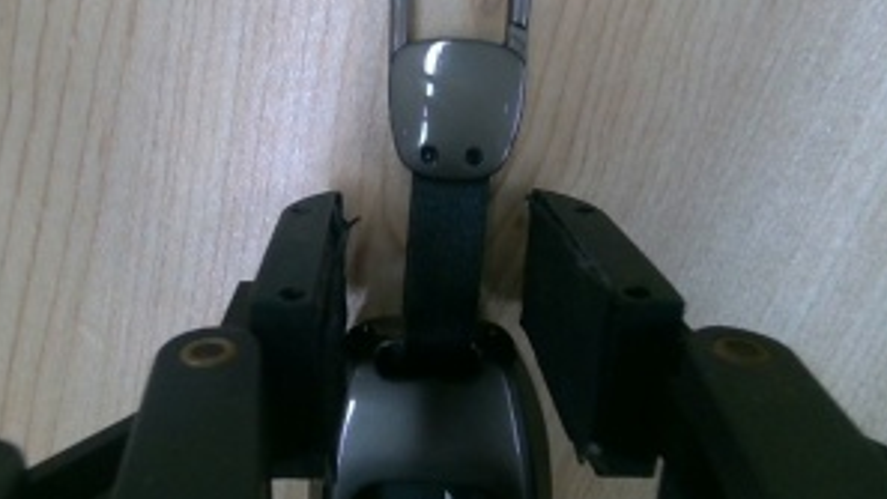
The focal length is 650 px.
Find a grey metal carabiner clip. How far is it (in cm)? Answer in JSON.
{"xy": [455, 79], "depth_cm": 8.4}
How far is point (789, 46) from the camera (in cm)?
9.9
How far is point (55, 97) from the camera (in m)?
0.113
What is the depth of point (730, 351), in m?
0.067
